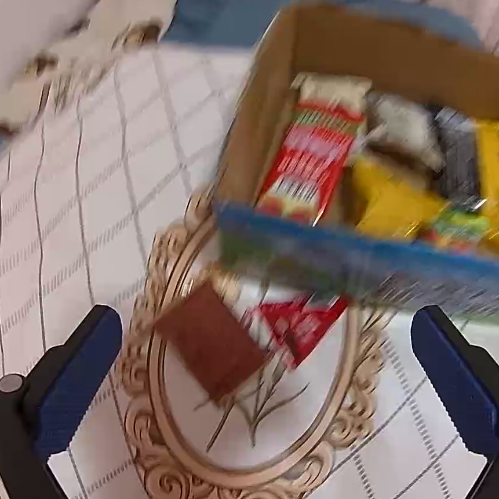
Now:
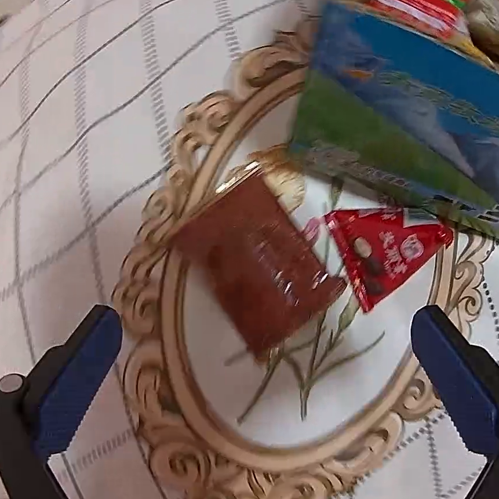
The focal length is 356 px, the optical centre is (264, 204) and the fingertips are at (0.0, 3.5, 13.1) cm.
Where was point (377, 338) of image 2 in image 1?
[303, 387]
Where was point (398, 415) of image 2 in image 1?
[329, 444]
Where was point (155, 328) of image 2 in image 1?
[145, 387]
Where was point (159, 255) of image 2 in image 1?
[145, 337]
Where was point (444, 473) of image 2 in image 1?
[376, 490]
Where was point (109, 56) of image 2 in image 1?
[100, 192]
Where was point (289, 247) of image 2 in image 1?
[232, 329]
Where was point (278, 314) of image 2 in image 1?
[228, 373]
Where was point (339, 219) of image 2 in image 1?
[265, 309]
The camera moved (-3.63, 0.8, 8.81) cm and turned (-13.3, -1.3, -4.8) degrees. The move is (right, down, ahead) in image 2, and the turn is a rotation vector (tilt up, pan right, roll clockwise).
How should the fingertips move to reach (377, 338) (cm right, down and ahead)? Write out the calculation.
In image 1: (303, 387)
Lens distortion: too large to triangulate
Estimated depth ≈ 17.6 cm
Right of the camera ≈ 6.1 cm
Down from the camera ≈ 7.2 cm
Offset = (right, down, depth) - fingertips = (6.1, 7.2, 17.6) - (0.0, 3.5, 13.1) = (6.1, 3.7, 4.5) cm
Is that point where the fingertips would close? no
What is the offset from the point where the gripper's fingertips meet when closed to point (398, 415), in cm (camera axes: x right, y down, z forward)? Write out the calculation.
In image 1: (329, 444)
Lens distortion: too large to triangulate
Estimated depth ≈ 16.5 cm
Right of the camera ≈ 7.6 cm
Down from the camera ≈ 11.9 cm
Offset = (right, down, depth) - fingertips = (7.6, 11.9, 16.5) - (0.0, 3.5, 13.1) = (7.6, 8.4, 3.4) cm
Is that point where the fingertips would close? no
